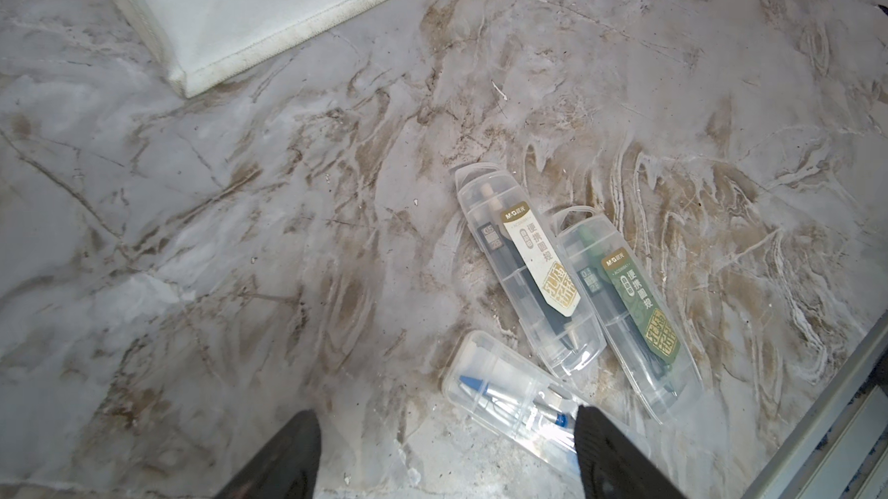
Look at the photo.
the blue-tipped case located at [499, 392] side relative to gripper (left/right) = right
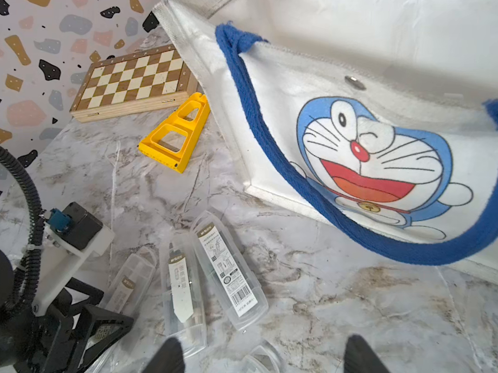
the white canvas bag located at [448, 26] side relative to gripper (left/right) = right
